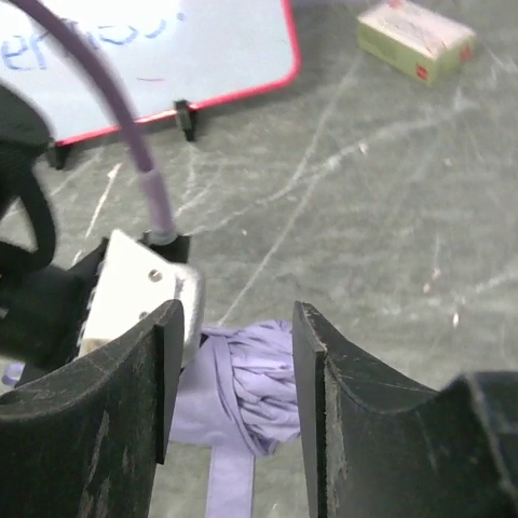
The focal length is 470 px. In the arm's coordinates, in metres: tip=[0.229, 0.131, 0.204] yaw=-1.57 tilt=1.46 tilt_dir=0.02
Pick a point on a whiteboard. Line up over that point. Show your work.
Whiteboard: at (201, 51)
Going straight down, the gripper lands at: (317, 447)
Gap right in the picture ≈ -0.082 m
Gap up in the picture ≈ 0.370 m
Picture right, in the arm's axes = (cos(yaw), sin(yaw)) = (cos(-1.57), sin(-1.57)) = (0.001, -1.000)
Picture up, in the arm's axes = (-sin(yaw), cos(yaw)) = (1.000, 0.001)
Move = gap right * picture right + gap up * picture up = -0.082 * (0.001, -1.000) + 0.370 * (1.000, 0.001) = (0.370, 0.082) m
Goal = tip + move = (0.229, 0.131) + (0.370, 0.082) = (0.599, 0.213) m
Distance to move = sqrt(0.370^2 + 0.082^2) = 0.379 m
Already lined up (within 0.02 m)? 0.379 >= 0.02, so no
